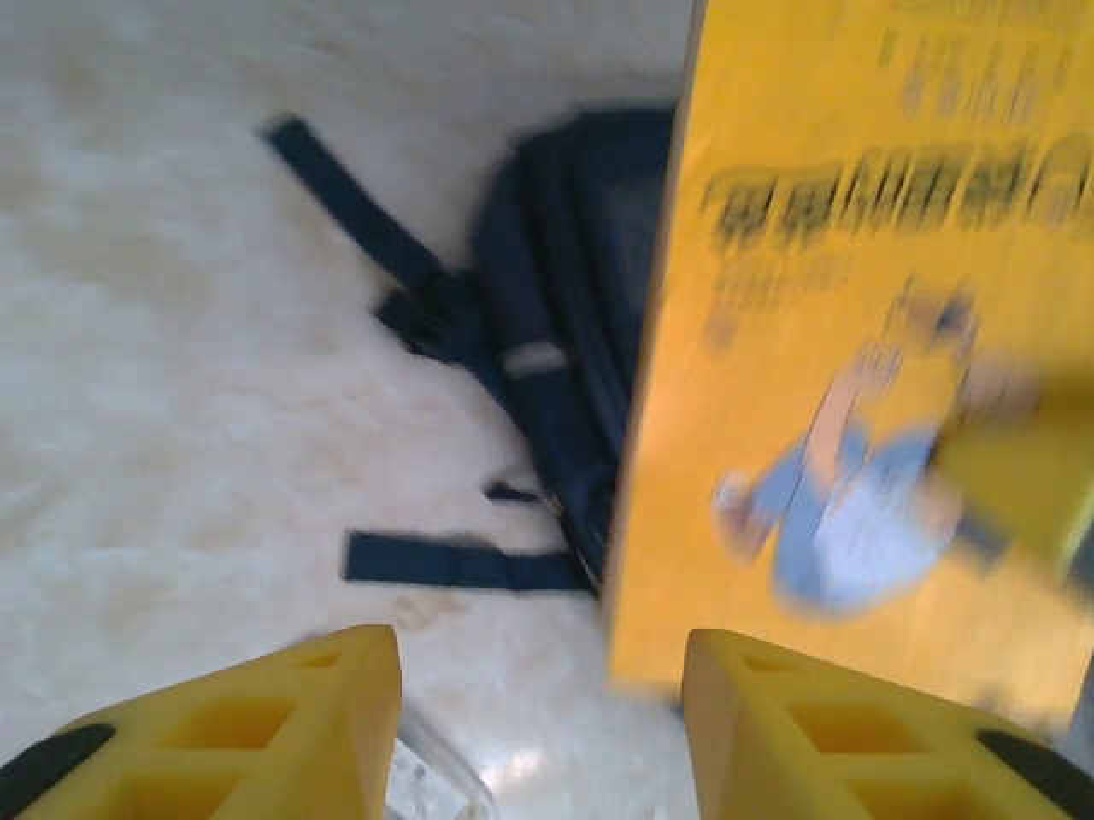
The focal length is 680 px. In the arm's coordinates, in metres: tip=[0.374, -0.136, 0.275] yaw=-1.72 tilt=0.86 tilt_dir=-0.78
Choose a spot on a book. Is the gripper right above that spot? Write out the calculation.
Book: pixel (855, 342)
Spot straight below the gripper: (214, 583)
Error right in the picture ≈ 0.109 m
Error up in the picture ≈ 0.070 m
Picture right, in the arm's axes = (cos(yaw), sin(yaw)) = (cos(-1.72), sin(-1.72)) = (-0.149, -0.989)
Picture up, in the arm's axes = (-sin(yaw), cos(yaw)) = (0.989, -0.149)
Move = error right × picture right + error up × picture up = 0.109 × (-0.149, -0.989) + 0.070 × (0.989, -0.149) = (0.053, -0.118) m
Goal = tip + move = (0.374, -0.136) + (0.053, -0.118) = (0.427, -0.254) m
Length of the move = √(0.053² + (-0.118)²) = 0.129 m
Lined up (within 0.02 m)? 0.129 ≥ 0.02, so no
